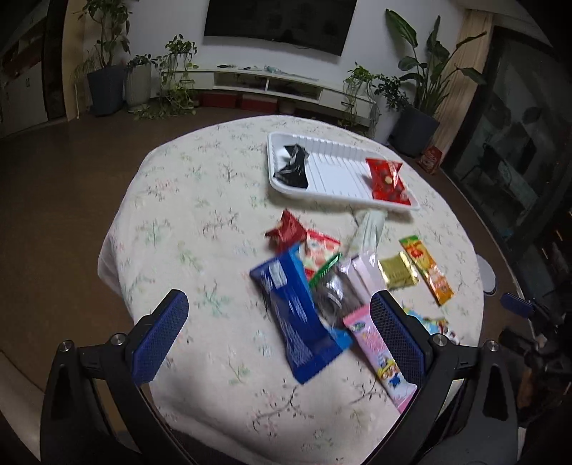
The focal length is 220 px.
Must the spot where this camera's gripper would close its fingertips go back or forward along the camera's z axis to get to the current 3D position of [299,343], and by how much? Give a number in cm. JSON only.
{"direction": "forward", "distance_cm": 5.1}

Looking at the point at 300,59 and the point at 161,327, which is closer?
the point at 161,327

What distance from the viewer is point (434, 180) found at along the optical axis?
197.1 centimetres

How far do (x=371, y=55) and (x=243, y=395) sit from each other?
8.894ft

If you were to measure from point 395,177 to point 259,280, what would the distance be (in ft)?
1.137

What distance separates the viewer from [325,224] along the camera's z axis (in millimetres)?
321

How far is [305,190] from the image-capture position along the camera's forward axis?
32.5 cm

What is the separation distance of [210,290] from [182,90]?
203.0 cm

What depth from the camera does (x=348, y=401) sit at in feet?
0.511

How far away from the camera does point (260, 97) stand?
1.877m

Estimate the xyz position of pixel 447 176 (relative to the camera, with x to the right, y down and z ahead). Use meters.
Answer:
(2.281, -0.712, 2.278)

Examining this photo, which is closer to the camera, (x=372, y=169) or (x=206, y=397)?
(x=206, y=397)

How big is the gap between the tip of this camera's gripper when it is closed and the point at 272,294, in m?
0.083

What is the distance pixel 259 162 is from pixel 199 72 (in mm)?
1824

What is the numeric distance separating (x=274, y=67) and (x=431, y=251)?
227.9cm

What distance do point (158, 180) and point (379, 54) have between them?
2593mm

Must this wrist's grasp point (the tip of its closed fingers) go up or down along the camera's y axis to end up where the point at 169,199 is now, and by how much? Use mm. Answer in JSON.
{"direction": "up", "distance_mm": 76}

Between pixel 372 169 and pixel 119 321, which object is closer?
pixel 372 169

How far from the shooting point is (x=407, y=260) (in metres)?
0.305

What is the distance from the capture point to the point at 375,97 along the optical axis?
6.193 ft

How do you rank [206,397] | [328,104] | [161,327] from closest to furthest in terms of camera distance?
[161,327]
[206,397]
[328,104]

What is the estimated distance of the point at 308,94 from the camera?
1919 mm

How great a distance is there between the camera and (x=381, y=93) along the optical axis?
1.849 metres

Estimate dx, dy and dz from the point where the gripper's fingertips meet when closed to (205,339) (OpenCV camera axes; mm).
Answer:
(-68, 66, 46)

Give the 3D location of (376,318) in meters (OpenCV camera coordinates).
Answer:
(0.049, 0.045, 0.097)

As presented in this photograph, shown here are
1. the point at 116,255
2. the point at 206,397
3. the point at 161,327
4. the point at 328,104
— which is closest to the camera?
the point at 161,327

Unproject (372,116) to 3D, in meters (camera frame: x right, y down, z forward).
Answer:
(1.000, -1.213, 1.992)
